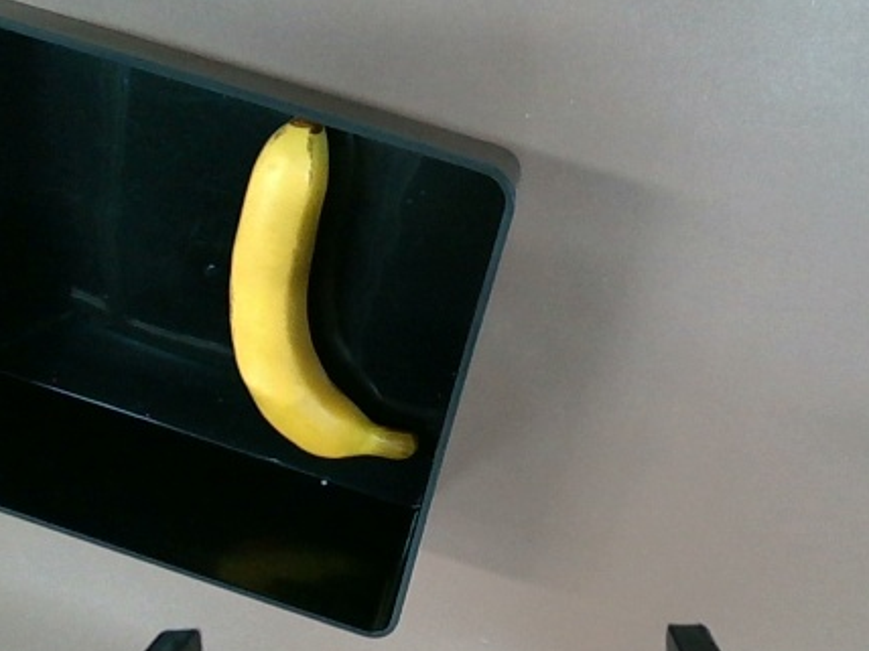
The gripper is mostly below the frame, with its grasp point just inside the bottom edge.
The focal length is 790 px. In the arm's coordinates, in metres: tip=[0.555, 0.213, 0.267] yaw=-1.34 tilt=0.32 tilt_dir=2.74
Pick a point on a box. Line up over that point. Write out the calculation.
Box: at (43, 169)
Going straight down, the gripper lands at: (562, 285)
Offset right in the picture ≈ -0.289 m
Offset up in the picture ≈ 0.056 m
Picture right, in the arm's axes = (cos(yaw), sin(yaw)) = (cos(-1.34), sin(-1.34)) = (0.229, -0.973)
Picture up, in the arm's axes = (-sin(yaw), cos(yaw)) = (0.973, 0.229)
Move = offset right × picture right + offset up × picture up = -0.289 × (0.229, -0.973) + 0.056 × (0.973, 0.229) = (-0.012, 0.294) m
Goal = tip + move = (0.555, 0.213) + (-0.012, 0.294) = (0.543, 0.507) m
Distance to move = √((-0.012)² + 0.294²) = 0.294 m
Lined up to begin with (within 0.02 m)? 0.294 ≥ 0.02, so no
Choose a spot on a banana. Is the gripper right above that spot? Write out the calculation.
Banana: at (301, 402)
Going straight down, the gripper lands at: (562, 285)
Offset right in the picture ≈ -0.134 m
Offset up in the picture ≈ -0.061 m
Picture right, in the arm's axes = (cos(yaw), sin(yaw)) = (cos(-1.34), sin(-1.34)) = (0.229, -0.973)
Picture up, in the arm's axes = (-sin(yaw), cos(yaw)) = (0.973, 0.229)
Move = offset right × picture right + offset up × picture up = -0.134 × (0.229, -0.973) + (-0.061) × (0.973, 0.229) = (-0.090, 0.116) m
Goal = tip + move = (0.555, 0.213) + (-0.090, 0.116) = (0.465, 0.329) m
Distance to move = √((-0.090)² + 0.116²) = 0.147 m
Lined up (within 0.02 m)? 0.147 ≥ 0.02, so no
